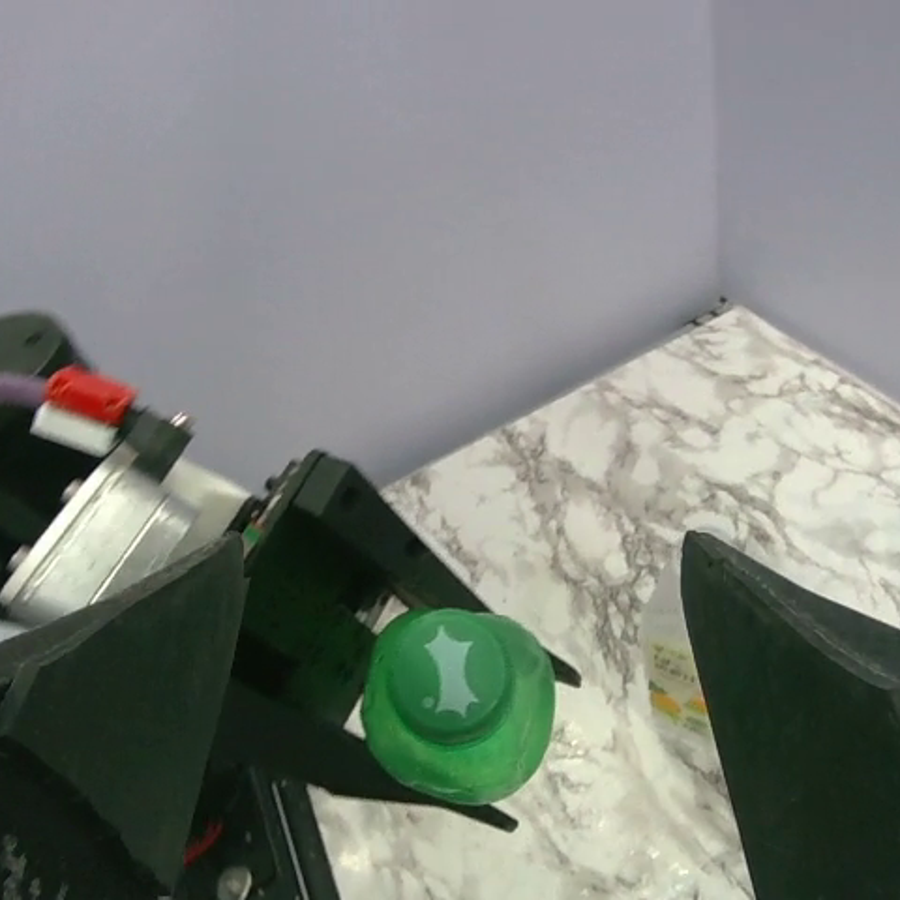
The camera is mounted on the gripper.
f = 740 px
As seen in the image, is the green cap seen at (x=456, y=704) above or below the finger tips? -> below
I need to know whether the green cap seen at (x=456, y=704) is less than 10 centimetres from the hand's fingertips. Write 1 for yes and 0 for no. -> 1
